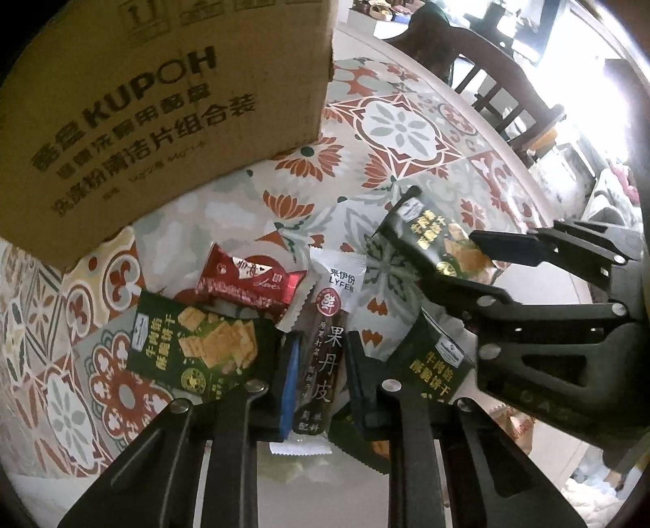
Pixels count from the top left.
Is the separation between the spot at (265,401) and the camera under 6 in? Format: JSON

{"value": true}

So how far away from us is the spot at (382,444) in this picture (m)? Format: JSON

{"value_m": 0.106}

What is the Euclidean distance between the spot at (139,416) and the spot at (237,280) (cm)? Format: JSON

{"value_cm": 11.0}

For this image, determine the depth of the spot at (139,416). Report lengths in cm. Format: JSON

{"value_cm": 10.4}

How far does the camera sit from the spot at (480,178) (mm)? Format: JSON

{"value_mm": 177}

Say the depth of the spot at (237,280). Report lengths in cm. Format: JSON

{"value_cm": 11.5}

